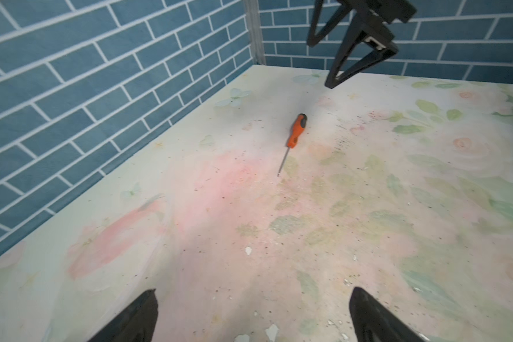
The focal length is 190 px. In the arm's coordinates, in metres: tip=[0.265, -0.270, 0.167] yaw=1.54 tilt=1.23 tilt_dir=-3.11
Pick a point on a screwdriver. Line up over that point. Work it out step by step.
Screwdriver: pixel (298, 127)
Going straight down, the gripper lands at: (278, 339)
Gap right in the picture ≈ 0.074 m
Gap up in the picture ≈ 0.313 m
Picture right, in the arm's axes = (cos(yaw), sin(yaw)) = (cos(1.54), sin(1.54)) = (0.031, 1.000)
Picture up, in the arm's axes = (-sin(yaw), cos(yaw)) = (-1.000, 0.031)
Move = gap right · picture right + gap up · picture up = 0.074 · (0.031, 1.000) + 0.313 · (-1.000, 0.031) = (-0.311, 0.084) m
New position = tip + move = (0.265, -0.270) + (-0.311, 0.084) = (-0.046, -0.186) m
Length of the move = √((-0.311)² + 0.084²) = 0.322 m
Lined up to begin with (within 0.02 m)? 0.322 ≥ 0.02, so no
